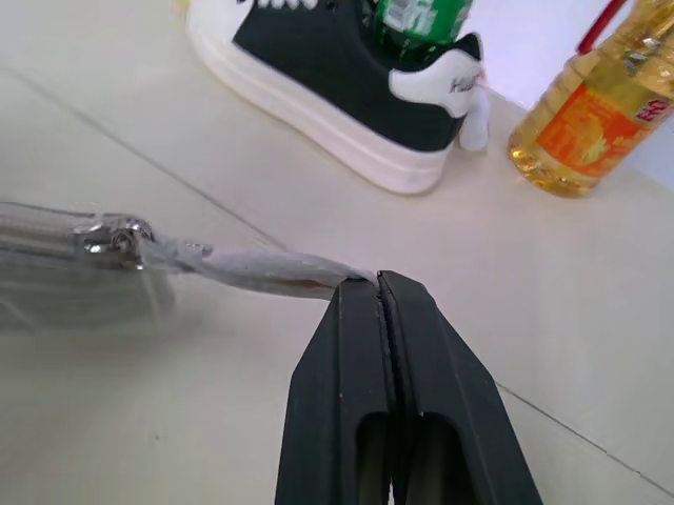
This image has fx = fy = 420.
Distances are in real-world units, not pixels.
1. What's the as-the-crow-flies distance from the spot at pixel (387, 23) to the spot at pixel (492, 405)?
about 279 mm
2. What is the direct line distance between the spot at pixel (413, 168) and the spot at pixel (616, 462)?
about 234 mm
3. From where the camera is, is the spot at pixel (492, 405) the more distant one compared to the spot at pixel (413, 168)? Yes or no?
no
4. I'd like the distance from the camera to the spot at pixel (616, 462).
about 245 mm
5. what is distance between the spot at pixel (365, 80) and the spot at pixel (363, 340)
about 258 mm
